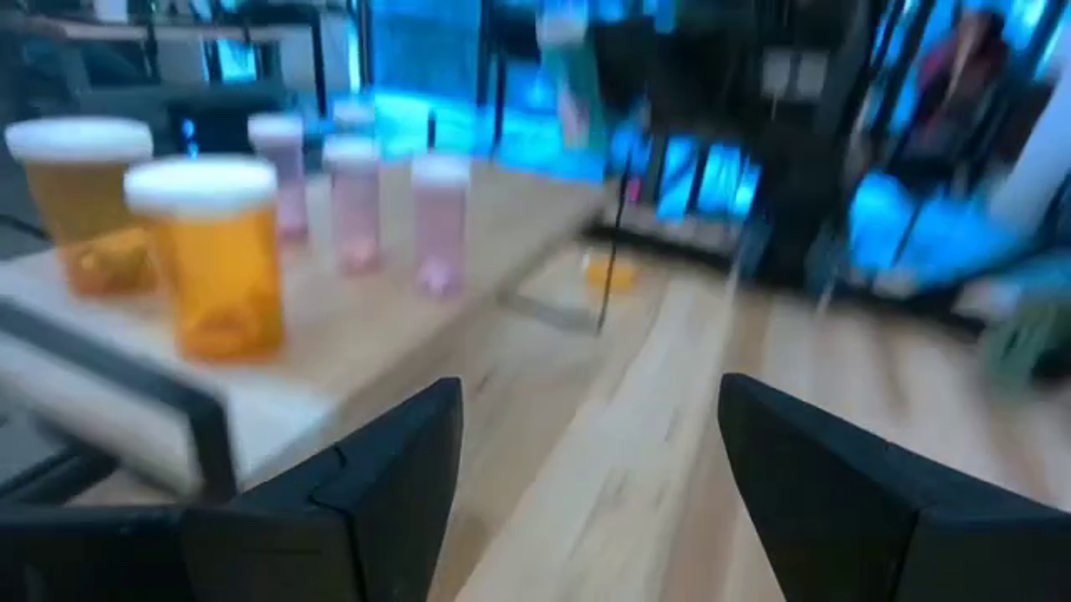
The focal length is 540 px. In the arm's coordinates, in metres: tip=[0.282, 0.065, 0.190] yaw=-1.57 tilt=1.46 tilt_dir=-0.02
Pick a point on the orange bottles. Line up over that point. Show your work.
Orange bottles: pixel (218, 251)
Going straight down, the gripper lands: below the picture
Error right in the picture ≈ -0.117 m
Error up in the picture ≈ 0.079 m
Picture right, in the arm's axes = (cos(yaw), sin(yaw)) = (cos(-1.57), sin(-1.57)) = (0.001, -1.000)
Picture up, in the arm's axes = (-sin(yaw), cos(yaw)) = (1.000, 0.001)
Move = error right × picture right + error up × picture up = -0.117 × (0.001, -1.000) + 0.079 × (1.000, 0.001) = (0.079, 0.117) m
New position = tip + move = (0.282, 0.065) + (0.079, 0.117) = (0.361, 0.182) m
Distance to move = √(0.079² + 0.117²) = 0.141 m
Lined up to begin with (within 0.02 m)? 0.141 ≥ 0.02, so no
